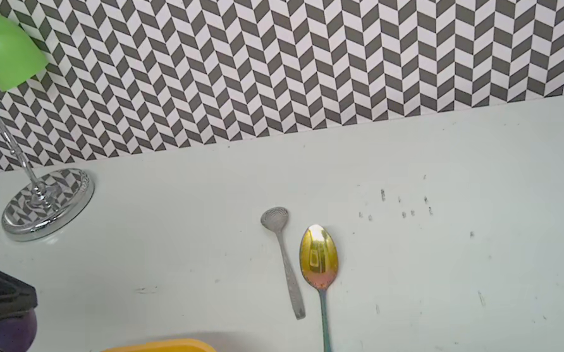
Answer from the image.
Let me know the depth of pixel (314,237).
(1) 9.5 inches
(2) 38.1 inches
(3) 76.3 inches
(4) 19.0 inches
4
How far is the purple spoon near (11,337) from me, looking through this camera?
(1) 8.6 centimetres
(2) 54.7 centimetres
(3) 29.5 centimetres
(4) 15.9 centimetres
3
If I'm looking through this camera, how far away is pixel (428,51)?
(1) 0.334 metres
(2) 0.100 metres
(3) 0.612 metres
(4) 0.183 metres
3
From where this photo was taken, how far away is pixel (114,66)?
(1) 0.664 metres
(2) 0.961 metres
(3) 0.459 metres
1
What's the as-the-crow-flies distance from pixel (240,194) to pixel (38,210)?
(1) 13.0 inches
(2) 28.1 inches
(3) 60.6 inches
1
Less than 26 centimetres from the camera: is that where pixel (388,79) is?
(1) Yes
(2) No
2
